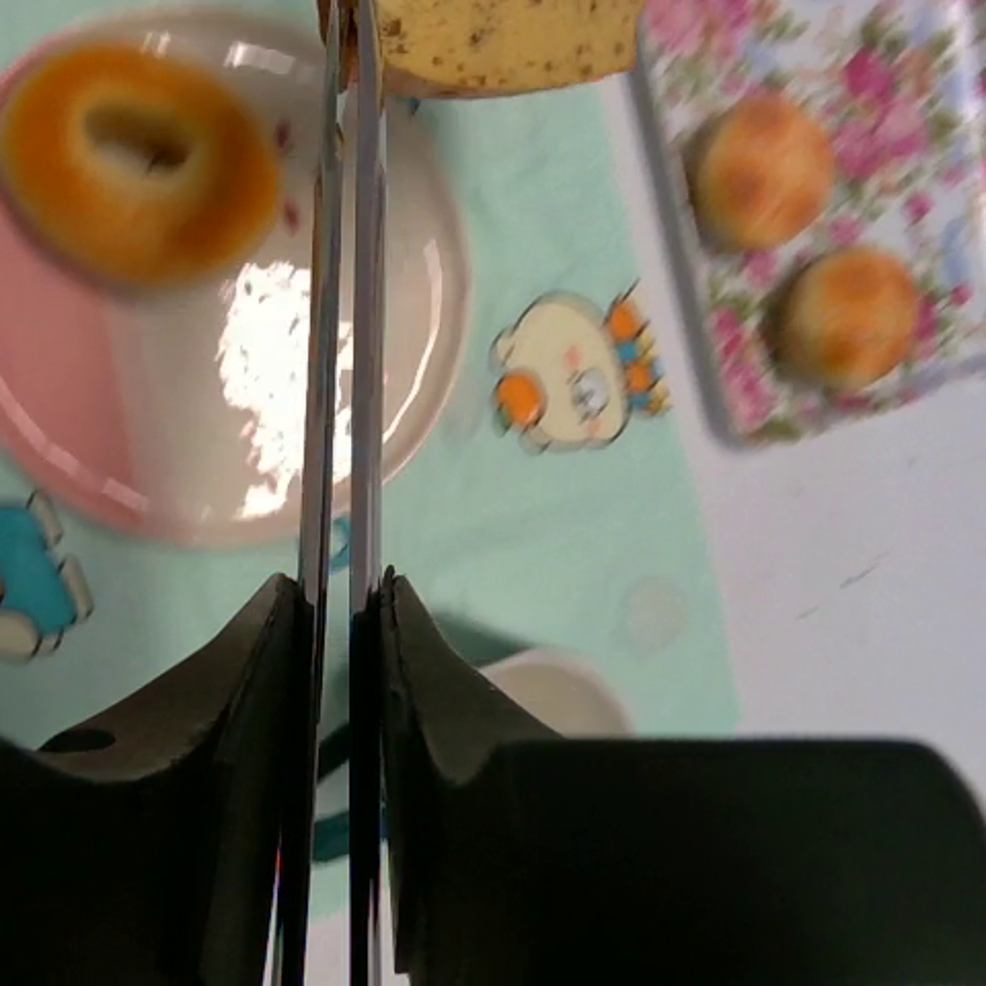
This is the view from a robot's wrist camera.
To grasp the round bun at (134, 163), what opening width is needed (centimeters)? 9.5 centimeters
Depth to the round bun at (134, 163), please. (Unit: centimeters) 28.1 centimeters
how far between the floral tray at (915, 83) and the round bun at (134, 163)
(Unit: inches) 15.5 inches
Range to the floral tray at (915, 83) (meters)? 0.407 meters
